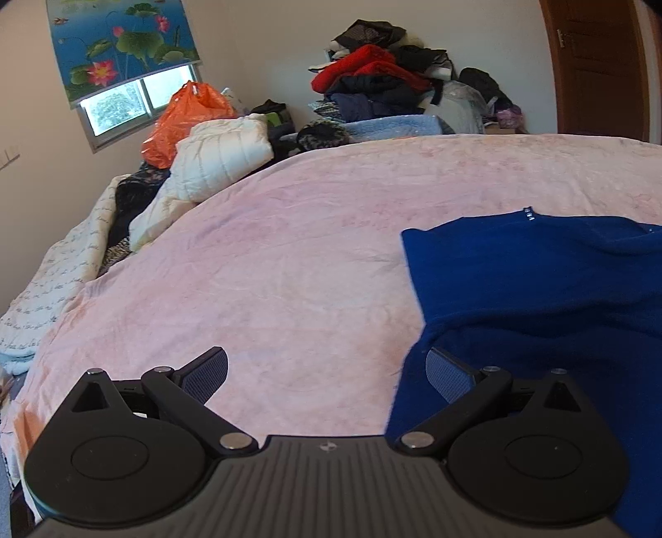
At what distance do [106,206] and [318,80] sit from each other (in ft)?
5.17

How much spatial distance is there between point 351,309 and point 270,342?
0.08 metres

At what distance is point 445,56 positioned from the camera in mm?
1659

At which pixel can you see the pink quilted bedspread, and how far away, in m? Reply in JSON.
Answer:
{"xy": [290, 257], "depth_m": 0.383}

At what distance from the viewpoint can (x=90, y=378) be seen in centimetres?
7.8

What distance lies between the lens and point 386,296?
28.8 centimetres

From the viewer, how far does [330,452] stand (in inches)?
2.25

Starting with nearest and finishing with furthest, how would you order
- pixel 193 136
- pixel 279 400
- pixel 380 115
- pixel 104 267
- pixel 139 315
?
1. pixel 279 400
2. pixel 139 315
3. pixel 104 267
4. pixel 193 136
5. pixel 380 115

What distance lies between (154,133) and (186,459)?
1.21 m

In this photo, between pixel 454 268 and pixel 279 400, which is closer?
pixel 279 400

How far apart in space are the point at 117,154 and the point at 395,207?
2.07 meters

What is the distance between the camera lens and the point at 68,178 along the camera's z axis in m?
1.34

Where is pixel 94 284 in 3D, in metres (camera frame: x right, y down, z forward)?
(-0.485, 0.019, 0.513)

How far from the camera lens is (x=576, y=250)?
0.24 m

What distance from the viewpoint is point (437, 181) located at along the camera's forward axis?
1.508 feet

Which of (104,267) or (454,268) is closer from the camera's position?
(454,268)

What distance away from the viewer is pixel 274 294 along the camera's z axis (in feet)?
1.09

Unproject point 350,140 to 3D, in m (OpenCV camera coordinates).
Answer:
(0.073, -0.428, 0.918)
